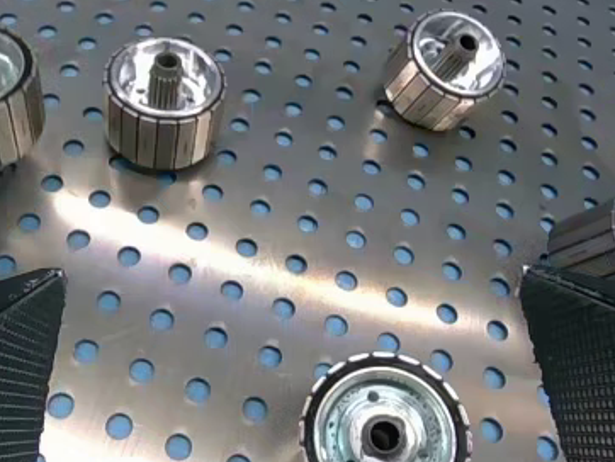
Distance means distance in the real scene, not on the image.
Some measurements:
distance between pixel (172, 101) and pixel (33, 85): 4.1cm
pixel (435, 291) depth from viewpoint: 22.2cm
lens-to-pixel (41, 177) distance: 20.2cm
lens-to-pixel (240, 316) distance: 19.7cm
